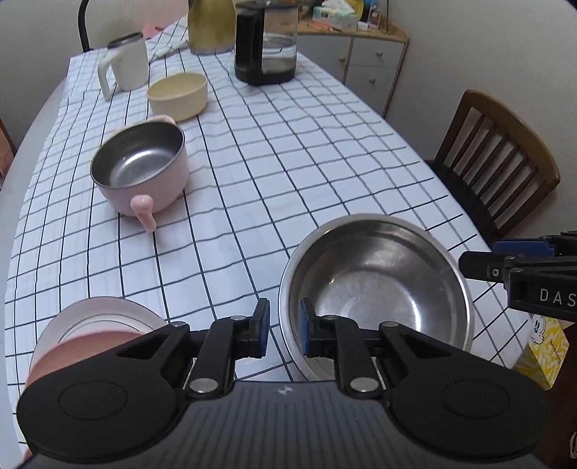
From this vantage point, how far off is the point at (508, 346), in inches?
about 9.5 inches
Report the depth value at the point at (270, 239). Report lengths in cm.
about 30.3 centimetres
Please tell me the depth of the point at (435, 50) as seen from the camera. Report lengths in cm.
about 79.1 centimetres
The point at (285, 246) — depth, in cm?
about 30.0 centimetres
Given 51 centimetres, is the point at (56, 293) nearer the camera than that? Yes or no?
yes
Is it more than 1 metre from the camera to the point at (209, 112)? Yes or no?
no
